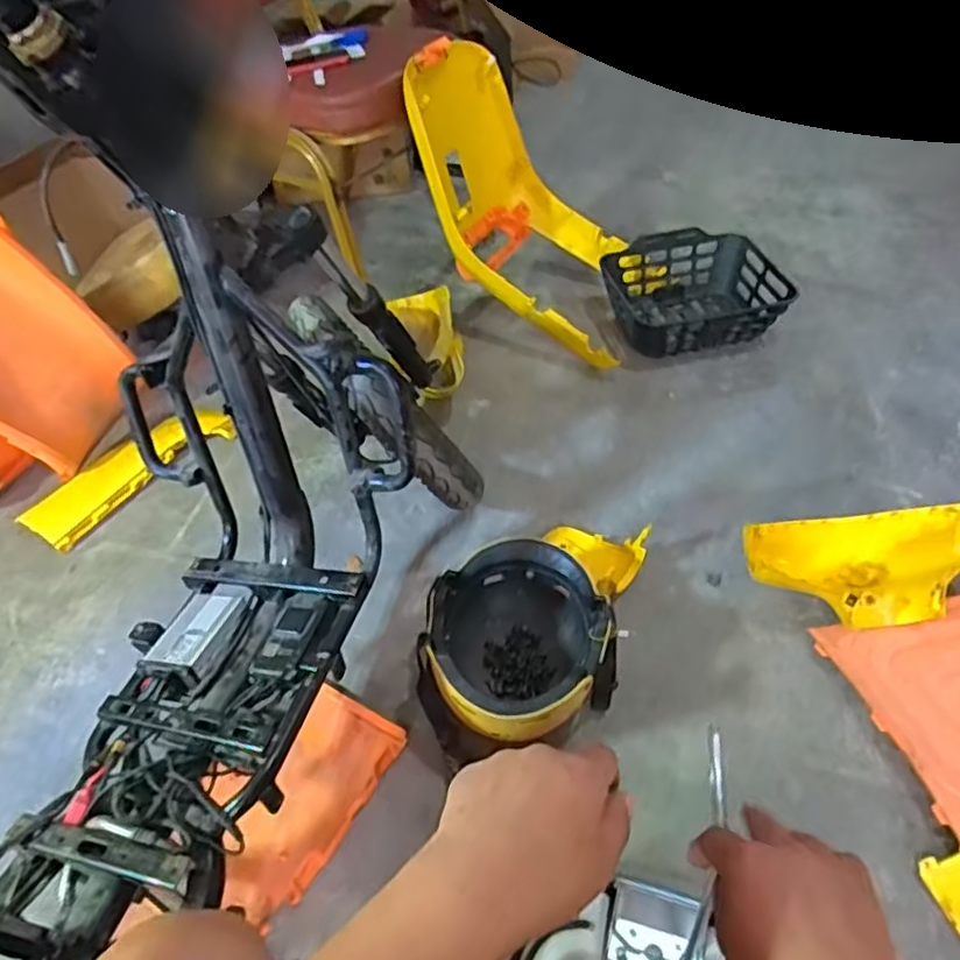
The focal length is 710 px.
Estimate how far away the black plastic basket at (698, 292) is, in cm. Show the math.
Endpoints: (613, 320), (794, 285)
Real size ≈ 36.6 cm
Size in the image = √((794 − 613)² + (320 − 285)²) = 184 px
Depth = focal length × real size / size in the image = 710 × 36.6 / 184 = 141.2 cm
